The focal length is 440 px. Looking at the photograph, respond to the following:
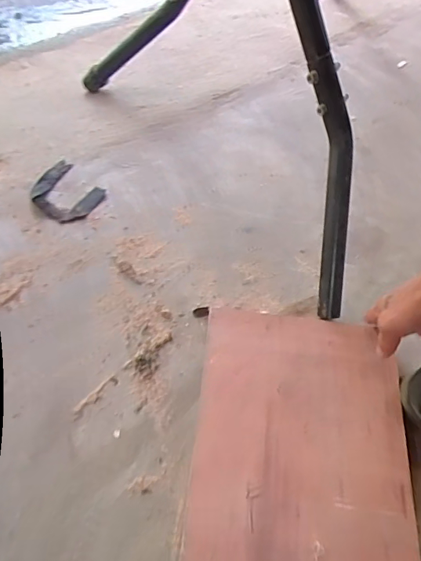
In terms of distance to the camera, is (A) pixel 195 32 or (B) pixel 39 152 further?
(A) pixel 195 32

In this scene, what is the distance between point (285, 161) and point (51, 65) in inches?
24.25

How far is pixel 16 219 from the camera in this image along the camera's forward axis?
678 millimetres

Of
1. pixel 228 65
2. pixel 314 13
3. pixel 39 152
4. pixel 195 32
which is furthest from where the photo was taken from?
pixel 195 32

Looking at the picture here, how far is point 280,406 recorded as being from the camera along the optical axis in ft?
1.744

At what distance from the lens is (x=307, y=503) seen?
1.576 ft

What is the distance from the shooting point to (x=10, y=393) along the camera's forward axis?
54.3 centimetres

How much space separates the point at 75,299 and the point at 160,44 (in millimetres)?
673

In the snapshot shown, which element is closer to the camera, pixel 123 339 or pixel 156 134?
pixel 123 339

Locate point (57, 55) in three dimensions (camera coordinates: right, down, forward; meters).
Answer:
(-0.365, -0.535, 1.058)

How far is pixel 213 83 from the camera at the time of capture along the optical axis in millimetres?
896

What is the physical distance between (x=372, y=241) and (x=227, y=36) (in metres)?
0.633

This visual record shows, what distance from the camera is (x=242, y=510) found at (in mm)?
471

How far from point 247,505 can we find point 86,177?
54.4cm

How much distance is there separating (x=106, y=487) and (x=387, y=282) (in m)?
0.470

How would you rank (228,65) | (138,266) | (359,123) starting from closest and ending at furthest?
(138,266) < (359,123) < (228,65)

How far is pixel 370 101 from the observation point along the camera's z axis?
0.883 m

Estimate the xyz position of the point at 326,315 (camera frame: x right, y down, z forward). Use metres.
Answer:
(0.158, 0.048, 0.603)

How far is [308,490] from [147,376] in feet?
0.753

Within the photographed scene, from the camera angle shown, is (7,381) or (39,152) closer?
(7,381)

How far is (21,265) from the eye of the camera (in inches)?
25.10

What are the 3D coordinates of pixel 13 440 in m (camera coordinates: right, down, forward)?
(-0.225, 0.183, 0.509)

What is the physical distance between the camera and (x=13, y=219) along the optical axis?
0.681 meters
